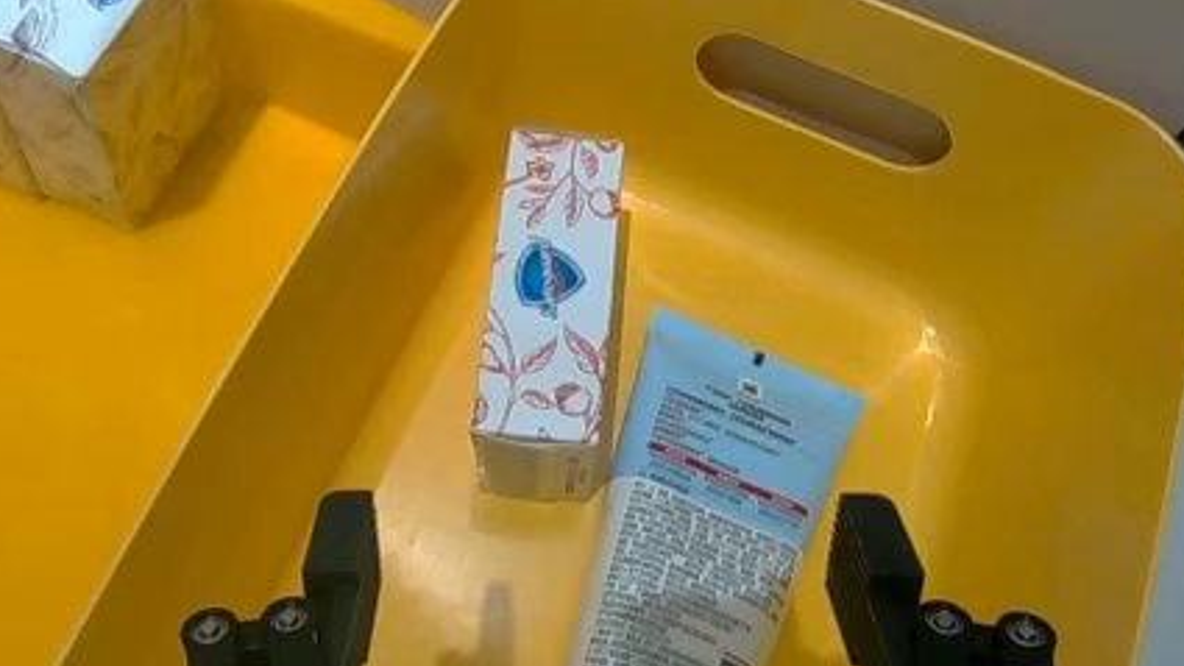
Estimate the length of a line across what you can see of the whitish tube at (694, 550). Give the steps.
Actual size ≈ 5.9 cm
Edge pixels: (605, 527), (793, 576)
Apparent size = √((793 - 605)² + (576 - 527)²) = 194 px
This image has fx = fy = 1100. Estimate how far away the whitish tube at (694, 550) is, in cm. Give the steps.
Distance = focal length · actual size / apparent size = 1100 · 5.9 / 194 = 33.5 cm
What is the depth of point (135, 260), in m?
0.374
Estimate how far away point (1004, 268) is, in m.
0.352
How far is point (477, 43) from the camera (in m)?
0.307
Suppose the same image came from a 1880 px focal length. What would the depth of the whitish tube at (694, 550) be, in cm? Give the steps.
Distance = focal length · actual size / apparent size = 1880 · 5.9 / 194 = 57.2 cm
